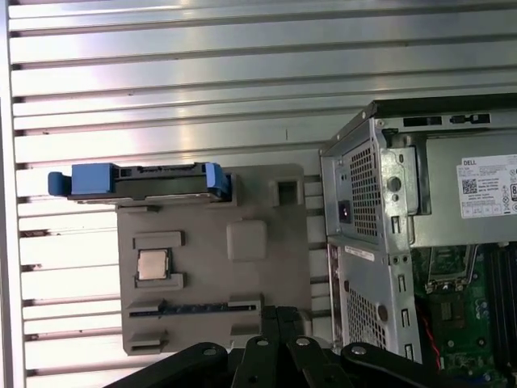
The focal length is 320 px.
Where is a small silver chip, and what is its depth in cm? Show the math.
Position in the image: (153, 262)
Edge pixels: (138, 265), (168, 265)
Size in pixels = 168 - 138 = 30 px
Actual size ≈ 3.3 cm
Depth = focal length * actual size / size in pixels = 320 * 3.3 / 30 = 35.2 cm
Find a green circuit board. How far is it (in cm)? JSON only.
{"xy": [458, 319], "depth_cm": 36.0}
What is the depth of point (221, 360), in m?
0.102
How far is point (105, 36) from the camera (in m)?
0.383
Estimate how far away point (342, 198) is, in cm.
34.3
